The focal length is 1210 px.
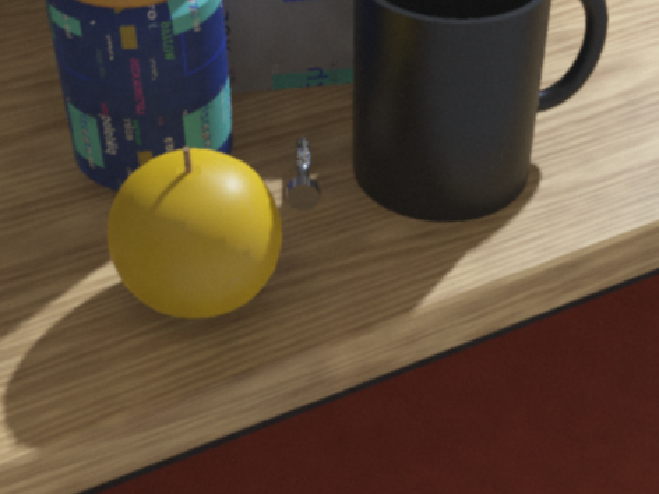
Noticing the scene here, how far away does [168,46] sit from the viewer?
0.471 m

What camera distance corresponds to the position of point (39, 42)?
2.015 feet

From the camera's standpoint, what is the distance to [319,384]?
468 mm

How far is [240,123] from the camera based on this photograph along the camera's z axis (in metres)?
0.562

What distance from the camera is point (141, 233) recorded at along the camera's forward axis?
1.415 feet

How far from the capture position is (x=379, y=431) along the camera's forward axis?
5.255 ft

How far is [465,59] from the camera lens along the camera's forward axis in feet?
1.493

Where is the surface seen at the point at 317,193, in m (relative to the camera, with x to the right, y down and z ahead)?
(-0.005, -0.023, 0.509)

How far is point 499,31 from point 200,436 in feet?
0.617

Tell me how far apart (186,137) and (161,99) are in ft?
0.075

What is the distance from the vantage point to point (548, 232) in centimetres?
50.4

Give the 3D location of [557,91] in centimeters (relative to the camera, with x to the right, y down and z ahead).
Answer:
(10.1, -6.9, 53.2)

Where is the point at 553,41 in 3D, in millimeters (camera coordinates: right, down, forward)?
(114, -105, 614)

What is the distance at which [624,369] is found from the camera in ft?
5.515
